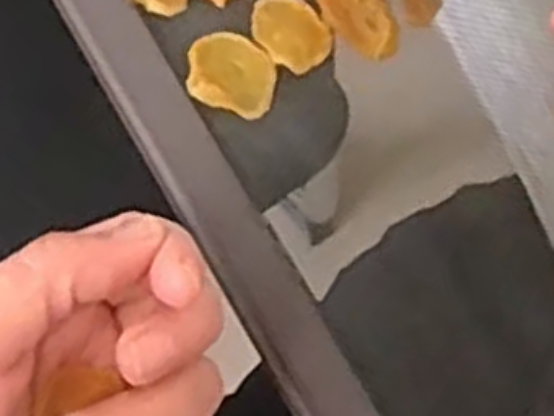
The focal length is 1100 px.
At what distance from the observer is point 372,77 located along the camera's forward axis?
113.8 cm

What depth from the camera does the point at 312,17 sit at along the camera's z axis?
0.363 meters

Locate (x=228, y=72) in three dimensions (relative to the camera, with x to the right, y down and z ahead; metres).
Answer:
(-0.016, -0.045, 0.360)

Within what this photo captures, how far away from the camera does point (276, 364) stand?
34.7 cm

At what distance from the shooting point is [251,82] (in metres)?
0.358

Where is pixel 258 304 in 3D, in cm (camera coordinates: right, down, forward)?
(-0.6, 3.0, 34.8)

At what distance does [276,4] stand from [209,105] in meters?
0.042

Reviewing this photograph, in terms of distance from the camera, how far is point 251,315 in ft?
1.144

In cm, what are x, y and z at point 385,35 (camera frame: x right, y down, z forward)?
(3.6, -5.7, 36.1)

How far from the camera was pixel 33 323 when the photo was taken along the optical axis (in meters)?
0.261

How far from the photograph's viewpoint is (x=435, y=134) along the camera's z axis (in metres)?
1.123

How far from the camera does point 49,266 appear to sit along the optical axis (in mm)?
261

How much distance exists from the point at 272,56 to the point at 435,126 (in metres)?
0.789

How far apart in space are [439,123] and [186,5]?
79.1 centimetres

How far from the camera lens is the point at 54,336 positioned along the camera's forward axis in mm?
289
